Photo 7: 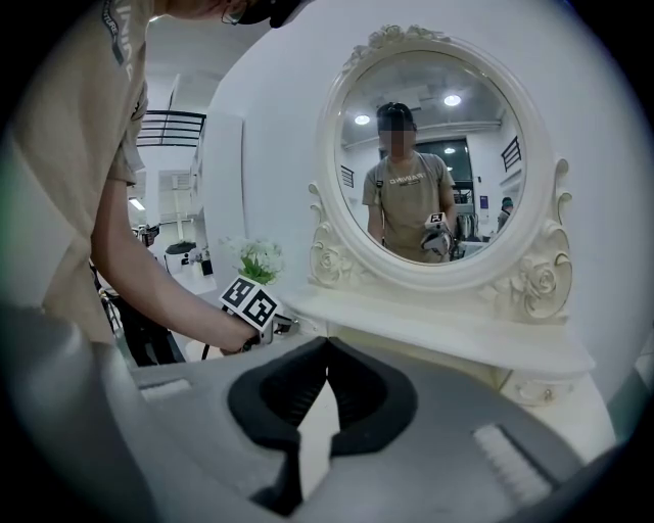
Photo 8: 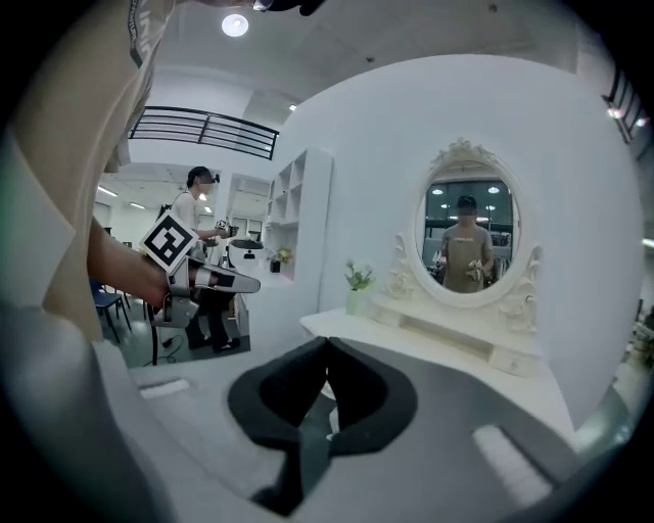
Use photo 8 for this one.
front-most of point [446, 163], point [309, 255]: point [446, 163]
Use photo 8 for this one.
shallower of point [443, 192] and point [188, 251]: point [188, 251]
